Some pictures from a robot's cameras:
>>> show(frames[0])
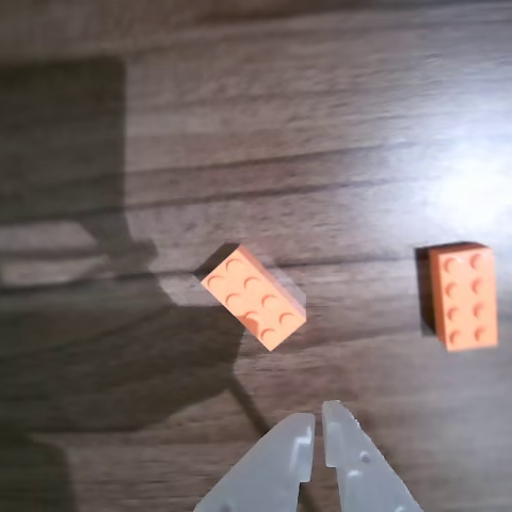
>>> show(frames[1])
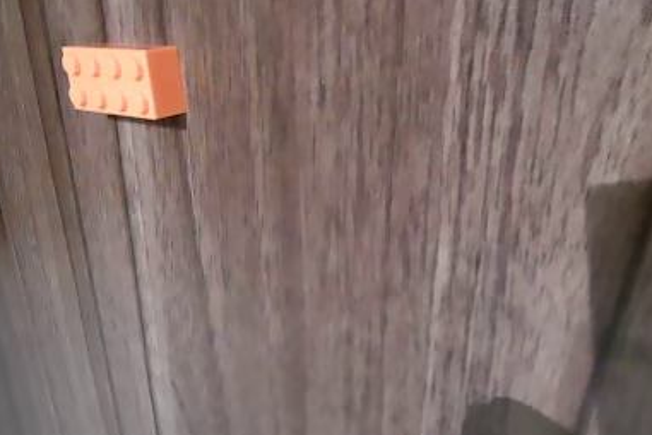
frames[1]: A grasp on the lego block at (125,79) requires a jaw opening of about 1.8 cm.
